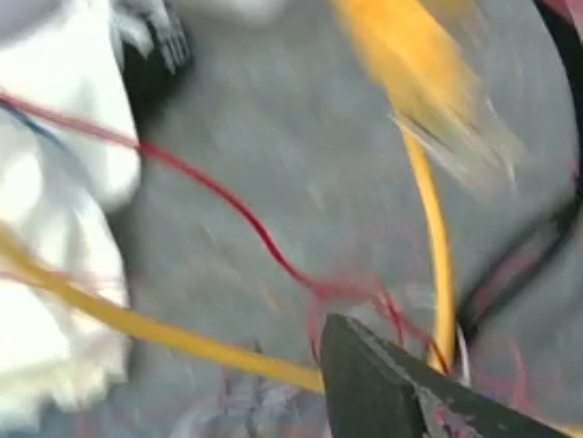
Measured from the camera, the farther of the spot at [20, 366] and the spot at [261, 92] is the spot at [261, 92].
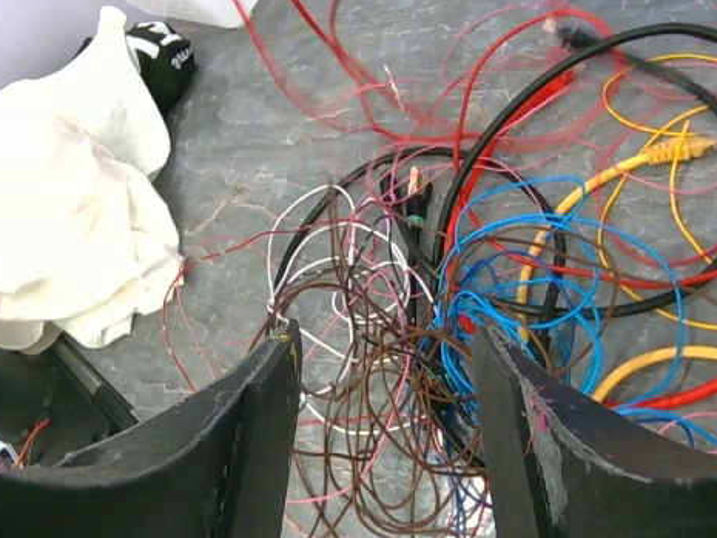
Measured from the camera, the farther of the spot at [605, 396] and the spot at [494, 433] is the spot at [605, 396].
